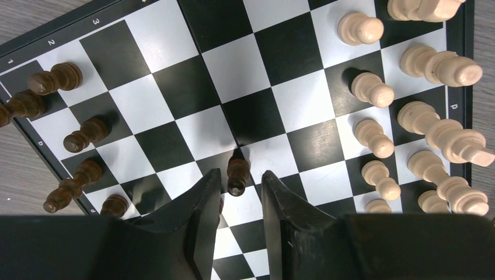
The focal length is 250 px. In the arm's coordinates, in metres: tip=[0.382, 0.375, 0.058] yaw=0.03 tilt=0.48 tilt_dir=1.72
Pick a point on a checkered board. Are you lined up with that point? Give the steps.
Checkered board: pixel (219, 77)
Where the gripper would land: (241, 160)
Gap right in the picture ≈ -0.013 m
Gap up in the picture ≈ 0.052 m
Picture right, in the arm's axes = (cos(yaw), sin(yaw)) = (cos(0.03), sin(0.03)) = (1.000, 0.030)
Picture up, in the arm's axes = (-sin(yaw), cos(yaw)) = (-0.030, 1.000)
Move = gap right × picture right + gap up × picture up = -0.013 × (1.000, 0.030) + 0.052 × (-0.030, 1.000) = (-0.015, 0.052) m
Target = tip + move = (0.382, 0.375) + (-0.015, 0.052) = (0.367, 0.427) m
Distance to move = √((-0.015)² + 0.052²) = 0.054 m
Lined up (within 0.02 m)? 0.054 ≥ 0.02, so no
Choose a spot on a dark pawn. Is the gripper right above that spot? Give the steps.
Dark pawn: pixel (62, 78)
Where the gripper would land: (241, 160)
Gap right in the picture ≈ -0.101 m
Gap up in the picture ≈ 0.053 m
Picture right, in the arm's axes = (cos(yaw), sin(yaw)) = (cos(0.03), sin(0.03)) = (1.000, 0.030)
Picture up, in the arm's axes = (-sin(yaw), cos(yaw)) = (-0.030, 1.000)
Move = gap right × picture right + gap up × picture up = -0.101 × (1.000, 0.030) + 0.053 × (-0.030, 1.000) = (-0.103, 0.050) m
Target = tip + move = (0.382, 0.375) + (-0.103, 0.050) = (0.279, 0.425) m
Distance to move = √((-0.103)² + 0.050²) = 0.114 m
Lined up (within 0.02 m)? 0.114 ≥ 0.02, so no
